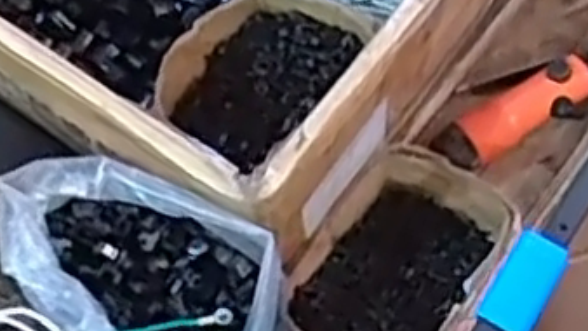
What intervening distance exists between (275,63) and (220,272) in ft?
0.692

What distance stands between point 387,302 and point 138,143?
0.229 metres

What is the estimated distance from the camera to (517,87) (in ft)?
2.835

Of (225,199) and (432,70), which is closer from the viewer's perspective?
(225,199)

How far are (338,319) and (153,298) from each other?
16.0 cm

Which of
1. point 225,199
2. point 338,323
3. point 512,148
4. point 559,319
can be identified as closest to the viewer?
point 225,199

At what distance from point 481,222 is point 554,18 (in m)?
0.227

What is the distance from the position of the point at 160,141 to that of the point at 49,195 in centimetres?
7.8

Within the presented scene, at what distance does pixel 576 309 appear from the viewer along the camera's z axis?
61.51 inches

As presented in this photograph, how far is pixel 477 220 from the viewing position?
81.7cm

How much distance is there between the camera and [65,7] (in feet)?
2.792

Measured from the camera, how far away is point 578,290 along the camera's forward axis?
1552 mm

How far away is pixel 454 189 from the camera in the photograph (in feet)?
2.648

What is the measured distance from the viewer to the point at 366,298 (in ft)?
2.628

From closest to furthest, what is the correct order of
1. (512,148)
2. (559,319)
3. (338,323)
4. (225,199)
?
(225,199)
(338,323)
(512,148)
(559,319)

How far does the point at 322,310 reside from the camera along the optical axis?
2.622ft

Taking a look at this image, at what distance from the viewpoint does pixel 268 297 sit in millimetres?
660

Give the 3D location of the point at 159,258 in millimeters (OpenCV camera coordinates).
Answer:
(-84, 58, 687)

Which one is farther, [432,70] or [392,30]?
[432,70]

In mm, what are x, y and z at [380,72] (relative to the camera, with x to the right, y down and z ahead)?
(55, -59, 696)

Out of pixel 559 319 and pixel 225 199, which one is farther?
pixel 559 319

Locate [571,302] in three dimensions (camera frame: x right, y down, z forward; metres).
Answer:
(0.396, 0.195, 1.556)

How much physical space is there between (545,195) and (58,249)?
1.230ft
